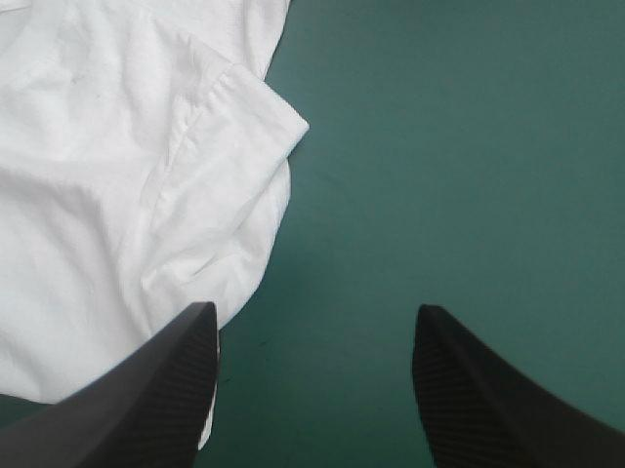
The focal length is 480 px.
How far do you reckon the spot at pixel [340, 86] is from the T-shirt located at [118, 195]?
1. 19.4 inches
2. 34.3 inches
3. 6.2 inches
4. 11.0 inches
3.
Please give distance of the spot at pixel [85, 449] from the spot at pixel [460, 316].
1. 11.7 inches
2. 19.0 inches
1.
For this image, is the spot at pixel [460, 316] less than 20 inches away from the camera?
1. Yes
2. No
1.
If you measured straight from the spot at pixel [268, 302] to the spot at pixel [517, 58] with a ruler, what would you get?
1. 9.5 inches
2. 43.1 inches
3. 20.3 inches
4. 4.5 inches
1.
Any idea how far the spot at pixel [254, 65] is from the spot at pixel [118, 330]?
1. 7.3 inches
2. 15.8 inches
1.
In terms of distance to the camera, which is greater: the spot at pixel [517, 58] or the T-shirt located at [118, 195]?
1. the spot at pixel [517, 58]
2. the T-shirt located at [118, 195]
1.
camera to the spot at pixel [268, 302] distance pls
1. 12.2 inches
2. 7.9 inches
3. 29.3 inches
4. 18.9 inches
1.
